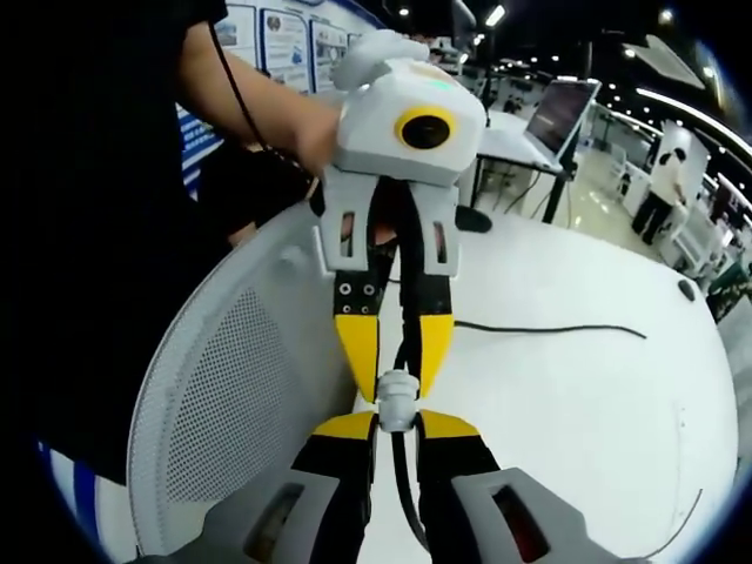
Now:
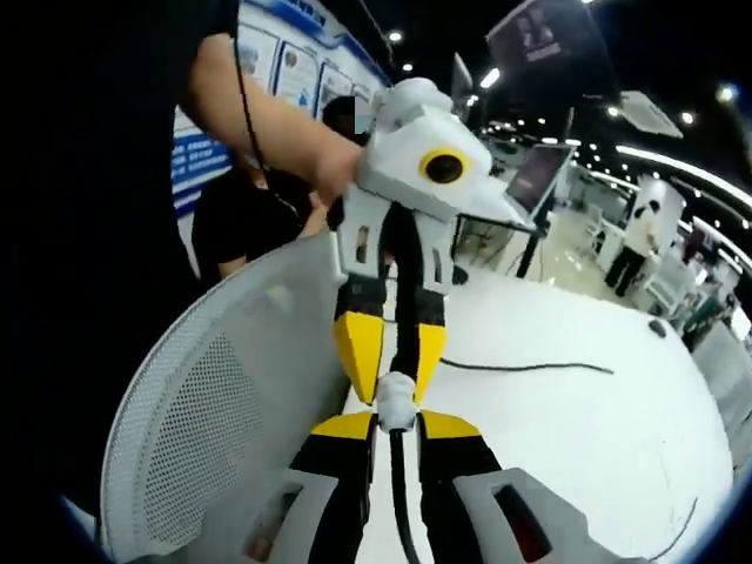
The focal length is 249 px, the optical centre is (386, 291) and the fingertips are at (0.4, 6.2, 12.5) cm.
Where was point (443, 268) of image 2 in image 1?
[448, 243]
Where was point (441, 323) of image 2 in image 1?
[446, 310]
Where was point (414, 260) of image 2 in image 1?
[413, 239]
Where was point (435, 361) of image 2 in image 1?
[443, 350]
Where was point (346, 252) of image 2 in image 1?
[329, 247]
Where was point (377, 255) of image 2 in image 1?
[366, 244]
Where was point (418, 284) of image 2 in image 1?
[419, 270]
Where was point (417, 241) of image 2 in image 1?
[416, 216]
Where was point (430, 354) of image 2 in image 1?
[436, 345]
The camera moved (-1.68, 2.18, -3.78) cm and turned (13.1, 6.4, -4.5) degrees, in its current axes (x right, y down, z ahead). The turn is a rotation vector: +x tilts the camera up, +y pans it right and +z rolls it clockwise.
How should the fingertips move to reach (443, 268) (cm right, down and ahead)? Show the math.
In image 1: (448, 243)
Lens distortion: small
Corrected for the turn = (448, 243) rotated by (-13.1, -6.4, 4.5) degrees = (420, 305)
Parallax in y = 305 - 268 = 37 px
Pixels from centre = 305 - 291 = 14 px
Depth = (focal length * move down - pixels from centre * move ahead) / parallax = (249 * 2.18 - 14 * (-3.78)) / 37 = (542.82 - (-52.92)) / 37 = 595.74 / 37 = 16.1 cm
Right of the camera = (x - centre x) * depth / focal length = (443 - 386) * 16.1 / 249 = 3.7 cm
Down from the camera = (y - centre y) * depth / focal length = (268 - 291) * 16.1 / 249 = -1.5 cm
From the fingertips = (right, down, depth) - fingertips = (3.7, -1.5, 16.1) - (0.4, 6.2, 12.5) = (3.3, -7.7, 3.6) cm
Is that point where the fingertips would close? no
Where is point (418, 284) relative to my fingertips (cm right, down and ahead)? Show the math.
In image 1: (419, 270)
Lens distortion: small
Corrected for the turn = (419, 270) rotated by (-13.1, -6.4, 4.5) degrees = (390, 329)
Parallax in y = 329 - 284 = 45 px
Pixels from centre = 329 - 291 = 38 px
Depth = (focal length * move down - pixels from centre * move ahead) / parallax = (249 * 2.18 - 38 * (-3.78)) / 45 = (542.82 - (-143.64)) / 45 = 686.46 / 45 = 15.3 cm
Right of the camera = (x - centre x) * depth / focal length = (418 - 386) * 15.3 / 249 = 2.0 cm
Down from the camera = (y - centre y) * depth / focal length = (284 - 291) * 15.3 / 249 = -0.4 cm
From the fingertips = (right, down, depth) - fingertips = (2.0, -0.4, 15.3) - (0.4, 6.2, 12.5) = (1.6, -6.6, 2.8) cm
Is that point where the fingertips would close? no
